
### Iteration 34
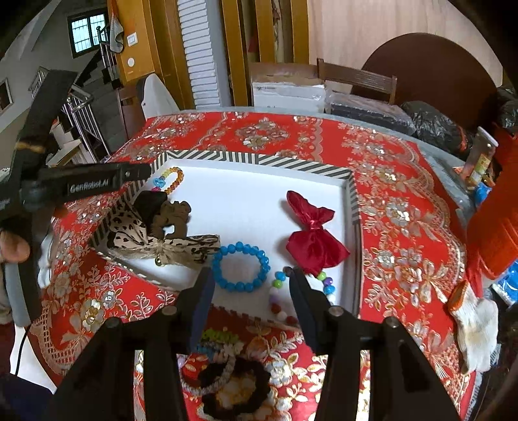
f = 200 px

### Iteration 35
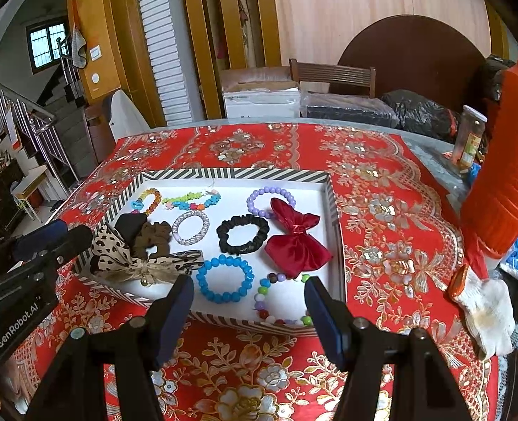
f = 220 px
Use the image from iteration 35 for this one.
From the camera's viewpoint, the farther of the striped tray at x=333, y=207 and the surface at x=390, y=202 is the surface at x=390, y=202.
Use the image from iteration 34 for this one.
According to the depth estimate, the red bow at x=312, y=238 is 19.8 cm from the camera.
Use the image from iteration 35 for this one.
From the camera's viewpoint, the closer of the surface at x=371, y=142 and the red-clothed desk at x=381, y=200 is the red-clothed desk at x=381, y=200.
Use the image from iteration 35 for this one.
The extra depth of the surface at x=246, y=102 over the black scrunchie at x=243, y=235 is 39.0 cm.
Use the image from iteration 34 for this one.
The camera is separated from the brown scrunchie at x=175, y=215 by 24.9 cm.
